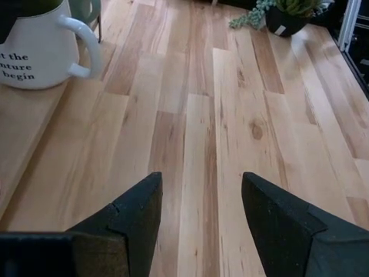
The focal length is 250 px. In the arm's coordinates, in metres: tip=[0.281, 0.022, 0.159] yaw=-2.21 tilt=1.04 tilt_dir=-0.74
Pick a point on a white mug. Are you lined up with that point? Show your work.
White mug: at (20, 54)
Going straight down, the gripper lands at: (164, 270)
Offset right in the image ≈ -0.161 m
Offset up in the image ≈ 0.165 m
Image right, in the arm's axes = (cos(yaw), sin(yaw)) = (cos(-2.21), sin(-2.21)) = (-0.597, -0.803)
Image up, in the arm's axes = (-sin(yaw), cos(yaw)) = (0.803, -0.597)
Move = offset right * image right + offset up * image up = -0.161 * (-0.597, -0.803) + 0.165 * (0.803, -0.597) = (0.229, 0.031) m
New position = tip + move = (0.281, 0.022) + (0.229, 0.031) = (0.510, 0.053) m
Distance to move = sqrt(0.229^2 + 0.031^2) = 0.231 m
Lined up (within 0.02 m)? 0.231 >= 0.02, so no
